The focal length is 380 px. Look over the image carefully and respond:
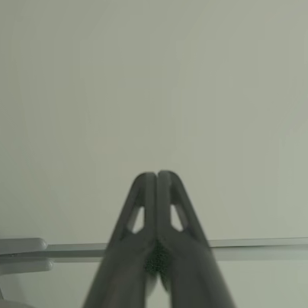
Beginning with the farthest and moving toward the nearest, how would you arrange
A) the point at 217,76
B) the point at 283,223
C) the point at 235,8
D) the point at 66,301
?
the point at 66,301
the point at 283,223
the point at 217,76
the point at 235,8

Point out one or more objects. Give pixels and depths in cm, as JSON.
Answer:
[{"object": "white panel", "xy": [212, 46], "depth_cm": 65.1}]

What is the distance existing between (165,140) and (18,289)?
64.5 cm

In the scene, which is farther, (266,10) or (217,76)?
(217,76)

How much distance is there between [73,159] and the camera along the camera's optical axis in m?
0.790

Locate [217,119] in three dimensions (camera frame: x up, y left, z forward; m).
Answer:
(0.069, -0.126, 0.731)

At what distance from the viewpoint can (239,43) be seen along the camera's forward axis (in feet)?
2.124

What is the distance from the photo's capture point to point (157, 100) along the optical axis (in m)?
0.711

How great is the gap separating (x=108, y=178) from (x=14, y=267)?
393 mm

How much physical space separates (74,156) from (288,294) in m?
0.673

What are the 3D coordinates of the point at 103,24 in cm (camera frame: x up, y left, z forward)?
(21.9, 8.4, 63.3)

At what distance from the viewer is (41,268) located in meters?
0.985

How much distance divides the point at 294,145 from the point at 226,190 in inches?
6.92

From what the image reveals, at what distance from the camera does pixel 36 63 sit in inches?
26.47

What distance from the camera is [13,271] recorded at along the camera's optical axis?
987 mm

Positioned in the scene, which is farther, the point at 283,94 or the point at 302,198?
the point at 302,198

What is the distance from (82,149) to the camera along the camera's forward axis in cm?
77.6

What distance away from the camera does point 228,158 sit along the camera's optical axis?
30.79 inches
